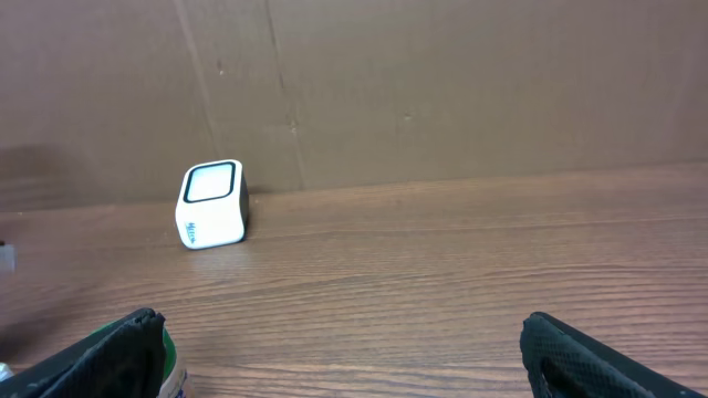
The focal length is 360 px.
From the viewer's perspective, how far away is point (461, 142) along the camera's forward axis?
587mm

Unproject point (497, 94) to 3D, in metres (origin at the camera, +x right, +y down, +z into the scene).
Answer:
(0.225, -0.159, 0.549)

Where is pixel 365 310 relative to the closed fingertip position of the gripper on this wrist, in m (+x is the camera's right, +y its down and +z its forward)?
(0.015, 0.078, 0.266)

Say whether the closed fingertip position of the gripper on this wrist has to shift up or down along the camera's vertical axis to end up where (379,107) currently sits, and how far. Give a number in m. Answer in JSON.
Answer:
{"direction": "up", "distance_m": 0.180}

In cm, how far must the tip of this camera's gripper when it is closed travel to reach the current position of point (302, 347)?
25.7

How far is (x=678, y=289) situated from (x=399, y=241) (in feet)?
0.914

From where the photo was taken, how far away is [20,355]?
36.4 centimetres

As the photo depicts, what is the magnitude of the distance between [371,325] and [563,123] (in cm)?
44.8

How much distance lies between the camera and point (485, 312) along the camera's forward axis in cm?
33.8

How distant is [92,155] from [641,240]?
2.885ft

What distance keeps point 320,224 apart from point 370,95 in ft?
0.724

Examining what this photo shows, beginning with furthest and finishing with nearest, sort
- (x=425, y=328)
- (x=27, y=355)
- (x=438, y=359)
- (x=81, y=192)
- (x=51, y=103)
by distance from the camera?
(x=81, y=192), (x=51, y=103), (x=27, y=355), (x=425, y=328), (x=438, y=359)

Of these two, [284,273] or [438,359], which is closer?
[438,359]

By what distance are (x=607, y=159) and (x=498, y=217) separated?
24.7cm

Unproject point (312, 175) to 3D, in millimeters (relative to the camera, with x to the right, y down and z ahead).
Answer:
(-69, -40, 645)

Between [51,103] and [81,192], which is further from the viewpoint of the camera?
[81,192]

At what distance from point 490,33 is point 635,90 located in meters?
0.232

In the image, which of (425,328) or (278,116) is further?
(278,116)

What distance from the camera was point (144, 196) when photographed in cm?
70.7

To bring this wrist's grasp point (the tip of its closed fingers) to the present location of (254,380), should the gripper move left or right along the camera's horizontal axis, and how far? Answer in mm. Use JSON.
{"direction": "left", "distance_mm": 81}

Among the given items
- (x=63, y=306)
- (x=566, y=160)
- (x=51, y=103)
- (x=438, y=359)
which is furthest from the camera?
(x=51, y=103)

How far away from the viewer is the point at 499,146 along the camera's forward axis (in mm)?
584

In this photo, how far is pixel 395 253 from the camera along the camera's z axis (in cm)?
44.2

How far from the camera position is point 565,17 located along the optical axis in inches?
19.45

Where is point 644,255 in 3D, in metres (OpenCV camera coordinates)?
(0.315, 0.063, 0.381)

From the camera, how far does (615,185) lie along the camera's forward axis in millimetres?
527

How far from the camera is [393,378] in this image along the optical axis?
0.943ft
